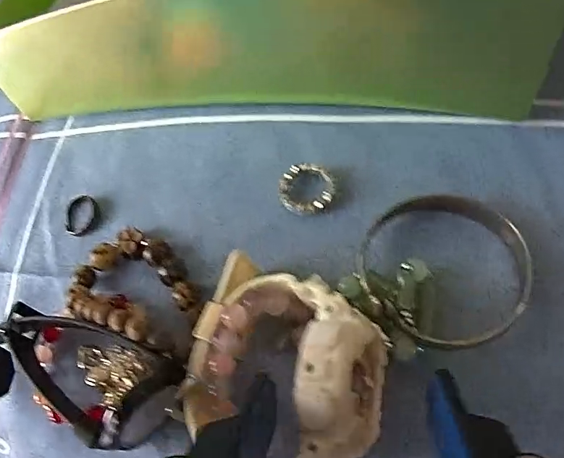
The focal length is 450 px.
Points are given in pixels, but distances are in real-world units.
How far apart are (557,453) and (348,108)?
163 mm

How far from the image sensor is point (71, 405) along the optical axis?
14.2 centimetres

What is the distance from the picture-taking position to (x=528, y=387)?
12.6 cm

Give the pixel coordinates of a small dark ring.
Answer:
(82, 215)

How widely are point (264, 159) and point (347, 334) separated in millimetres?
97

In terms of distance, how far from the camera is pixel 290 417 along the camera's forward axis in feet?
0.46

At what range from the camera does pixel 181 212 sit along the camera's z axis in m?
0.18

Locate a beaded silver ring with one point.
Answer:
[310, 189]

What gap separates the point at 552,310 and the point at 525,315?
0.01 metres

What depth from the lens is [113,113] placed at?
22.4 centimetres

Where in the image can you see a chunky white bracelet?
(342, 365)

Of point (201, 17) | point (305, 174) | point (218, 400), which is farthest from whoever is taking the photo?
point (305, 174)

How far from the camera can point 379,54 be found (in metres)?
0.16

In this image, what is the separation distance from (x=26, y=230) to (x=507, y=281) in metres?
0.22

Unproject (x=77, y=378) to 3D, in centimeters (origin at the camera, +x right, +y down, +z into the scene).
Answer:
(-8.6, 5.8, 16.1)

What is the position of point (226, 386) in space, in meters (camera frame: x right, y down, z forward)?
(-0.018, 0.049, 0.134)

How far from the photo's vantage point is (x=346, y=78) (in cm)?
17.6

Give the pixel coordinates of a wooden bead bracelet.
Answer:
(128,278)

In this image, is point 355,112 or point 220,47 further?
point 355,112

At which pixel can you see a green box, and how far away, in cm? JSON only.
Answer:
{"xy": [287, 40], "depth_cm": 16.2}

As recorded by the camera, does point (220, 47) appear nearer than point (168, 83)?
Yes

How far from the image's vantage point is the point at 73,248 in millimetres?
190

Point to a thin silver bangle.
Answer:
(454, 271)
